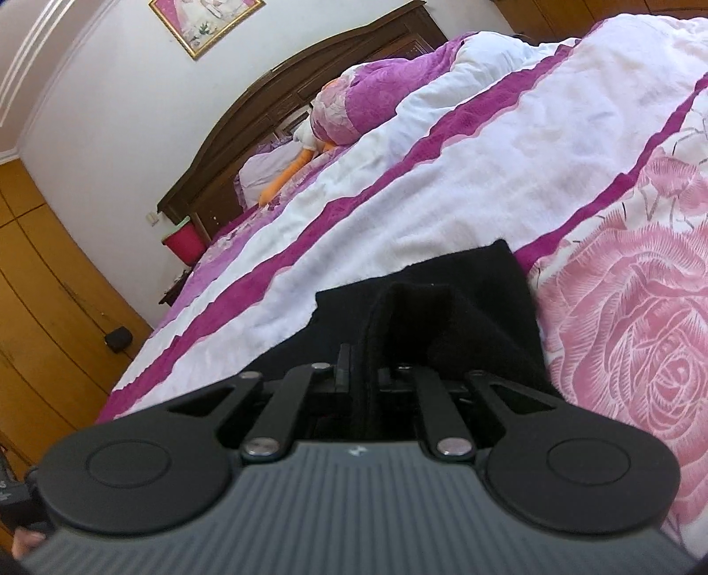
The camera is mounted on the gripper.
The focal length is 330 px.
Distance of pixel [530, 74] from the lens (metres)? Round it. Just the number.
0.4
Say which is more distant from the camera: pixel [134, 136] or pixel [351, 220].
pixel [134, 136]
How much extra depth does pixel [243, 65] have over pixel [231, 370] (metres)? Round it. Just the number.
1.4
Based on this photo, what's the distance between pixel [134, 136] and pixel [231, 370] (metres)? Round it. Just the number.
2.3
please estimate depth for pixel [264, 196]
(Unit: metres) Round it. Just the number.
1.4
distance from camera to pixel [122, 88] (metres)? Round it. Just the number.
1.5
